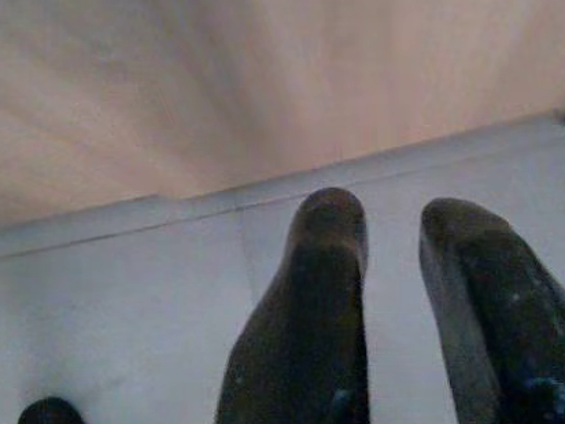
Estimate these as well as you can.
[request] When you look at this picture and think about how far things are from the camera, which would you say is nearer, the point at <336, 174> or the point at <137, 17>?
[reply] the point at <137, 17>
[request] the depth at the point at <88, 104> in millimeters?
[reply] 375mm
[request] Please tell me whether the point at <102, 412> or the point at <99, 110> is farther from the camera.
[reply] the point at <102, 412>
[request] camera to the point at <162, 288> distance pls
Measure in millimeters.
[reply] 693mm
